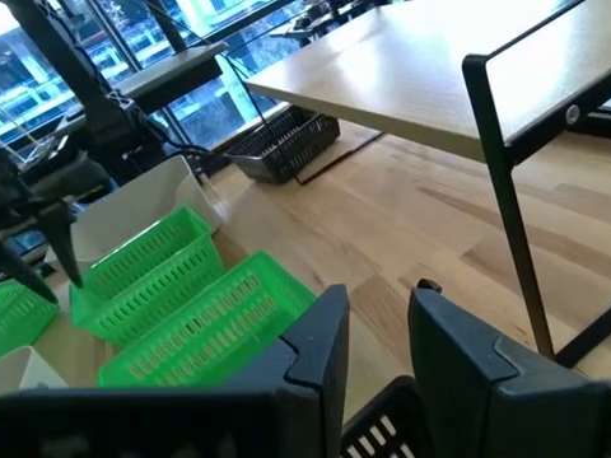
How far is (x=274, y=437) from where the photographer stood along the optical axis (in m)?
0.04

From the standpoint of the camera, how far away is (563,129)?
156 millimetres

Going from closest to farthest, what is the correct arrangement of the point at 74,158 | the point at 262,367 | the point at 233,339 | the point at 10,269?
the point at 262,367 → the point at 233,339 → the point at 10,269 → the point at 74,158

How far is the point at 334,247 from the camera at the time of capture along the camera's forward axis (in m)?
0.41

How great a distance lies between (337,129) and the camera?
2.072 ft

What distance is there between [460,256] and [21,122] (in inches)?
135.99

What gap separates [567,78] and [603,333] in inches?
5.94

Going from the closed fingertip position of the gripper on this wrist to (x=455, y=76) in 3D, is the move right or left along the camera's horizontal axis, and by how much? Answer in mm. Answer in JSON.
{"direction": "right", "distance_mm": 62}

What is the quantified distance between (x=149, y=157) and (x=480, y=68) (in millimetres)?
647

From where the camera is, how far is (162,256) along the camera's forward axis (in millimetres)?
510

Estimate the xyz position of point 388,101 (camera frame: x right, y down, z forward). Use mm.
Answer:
(48, -73, 235)

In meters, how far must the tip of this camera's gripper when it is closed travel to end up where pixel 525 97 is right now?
0.12

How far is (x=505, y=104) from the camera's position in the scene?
0.555 ft

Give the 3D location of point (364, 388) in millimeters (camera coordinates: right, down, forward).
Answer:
(40, 106, 271)

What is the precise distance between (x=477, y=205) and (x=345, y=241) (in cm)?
13.0

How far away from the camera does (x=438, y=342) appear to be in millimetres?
80

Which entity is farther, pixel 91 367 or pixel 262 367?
pixel 91 367

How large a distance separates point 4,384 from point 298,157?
1.339 feet

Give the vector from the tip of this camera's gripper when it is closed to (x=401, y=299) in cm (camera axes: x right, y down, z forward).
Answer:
(5.6, 3.6, 21.0)

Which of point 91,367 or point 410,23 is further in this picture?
point 91,367

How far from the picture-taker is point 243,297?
1.157 feet

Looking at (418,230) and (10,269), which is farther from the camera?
(10,269)

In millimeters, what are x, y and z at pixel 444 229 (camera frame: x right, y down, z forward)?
(124, 1, 358)

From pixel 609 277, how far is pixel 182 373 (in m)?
0.32

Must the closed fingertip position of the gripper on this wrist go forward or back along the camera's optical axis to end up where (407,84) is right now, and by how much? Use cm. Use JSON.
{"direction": "forward", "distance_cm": 13.4}

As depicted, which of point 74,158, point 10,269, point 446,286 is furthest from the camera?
point 74,158

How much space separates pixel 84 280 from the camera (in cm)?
47.3
